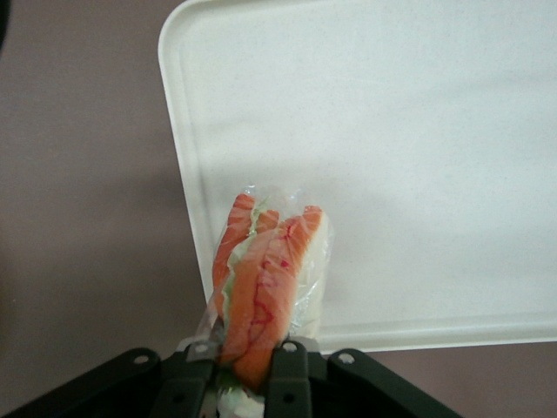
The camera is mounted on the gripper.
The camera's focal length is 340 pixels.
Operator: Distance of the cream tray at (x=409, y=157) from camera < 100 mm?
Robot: nope
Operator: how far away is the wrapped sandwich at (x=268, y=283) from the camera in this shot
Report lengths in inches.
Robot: ~5.3 in
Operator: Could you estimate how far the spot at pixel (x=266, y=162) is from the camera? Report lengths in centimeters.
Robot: ~24.7 cm
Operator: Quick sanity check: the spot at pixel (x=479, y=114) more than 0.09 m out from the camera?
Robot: yep
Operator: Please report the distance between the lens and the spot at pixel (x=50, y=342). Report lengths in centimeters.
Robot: ~30.8 cm
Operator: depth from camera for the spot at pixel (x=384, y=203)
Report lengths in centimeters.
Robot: ~24.9 cm
